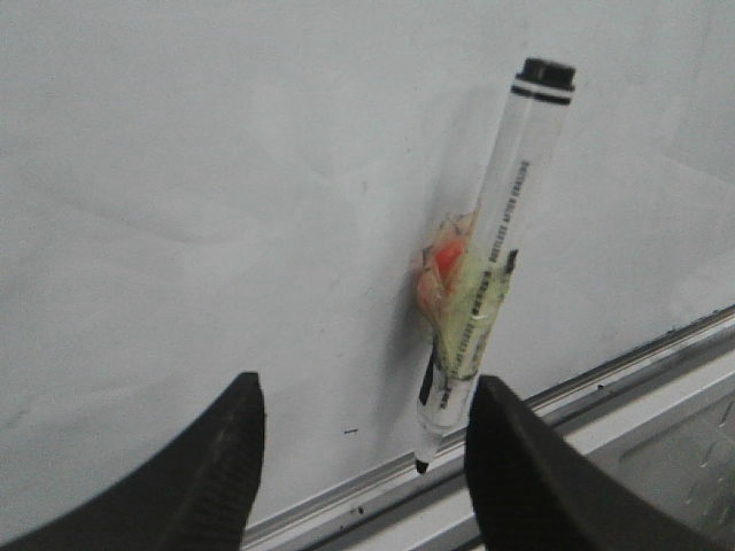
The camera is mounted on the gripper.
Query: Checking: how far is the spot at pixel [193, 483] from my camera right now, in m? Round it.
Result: 0.07 m.
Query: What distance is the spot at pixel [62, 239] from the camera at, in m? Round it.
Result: 0.13 m.
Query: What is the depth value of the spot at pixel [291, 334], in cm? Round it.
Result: 17 cm.
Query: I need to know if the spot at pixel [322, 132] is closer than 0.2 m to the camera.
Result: Yes.
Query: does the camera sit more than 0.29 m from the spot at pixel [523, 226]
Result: No.
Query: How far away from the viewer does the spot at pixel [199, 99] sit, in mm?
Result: 127 mm.
